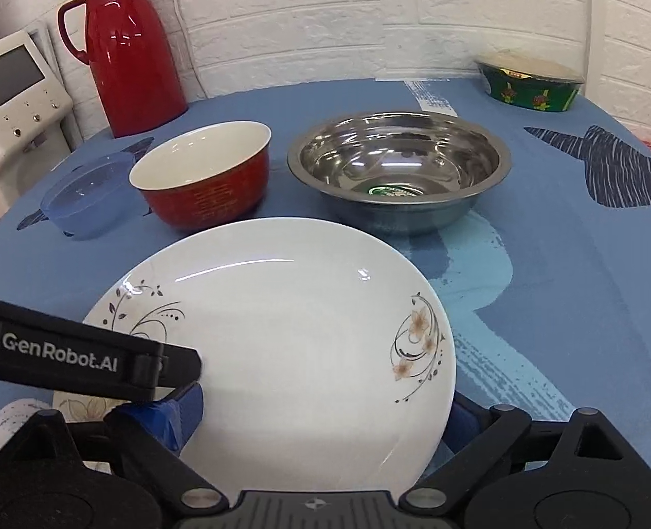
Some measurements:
Prompt: Estimate, in the real 3D scene, the distance from the spot at pixel column 88, row 349 to the spot at pixel column 485, row 379. (in centimeters)
Response: Close to 16.0 cm.

Prompt: Depth of the spot at pixel column 485, row 379 from the viewer (centimeters)?
Response: Looks like 16.2 cm.

Prompt: Based on this photo, what's the distance between the spot at pixel column 595, row 235 and the spot at pixel column 462, row 198 (centimeters)?
Response: 12.6 cm

Prompt: Depth estimate for the spot at pixel column 462, row 198, please. (in centimeters)
Response: I'd say 19.5 cm.

Prompt: From the camera's point of view, is the spot at pixel column 129, row 447 more than 10 cm away? Yes or no?
Response: No.

Prompt: which of the spot at pixel column 88, row 349 and the spot at pixel column 595, row 235 does the camera see from farther away
Response: The spot at pixel column 595, row 235 is the farther one.

Prompt: I need to know which is nearer the camera, the spot at pixel column 62, row 94 or the spot at pixel column 590, row 329.
Response: The spot at pixel column 590, row 329 is the nearer one.

Prompt: Give the 3D distance separating the spot at pixel column 129, row 447 and the spot at pixel column 62, row 94. (in centimeters)
Response: 79.7 cm or so.

